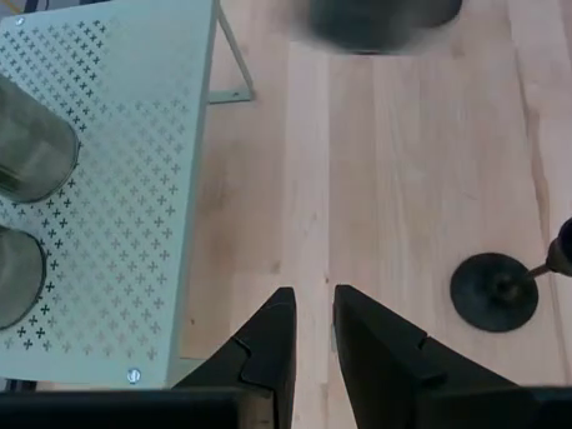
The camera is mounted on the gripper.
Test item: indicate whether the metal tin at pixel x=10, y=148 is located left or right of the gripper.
left
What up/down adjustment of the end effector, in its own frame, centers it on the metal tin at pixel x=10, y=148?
0.6 inches up in the wrist view.
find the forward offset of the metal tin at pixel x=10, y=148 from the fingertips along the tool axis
The metal tin at pixel x=10, y=148 is 6.6 inches ahead.
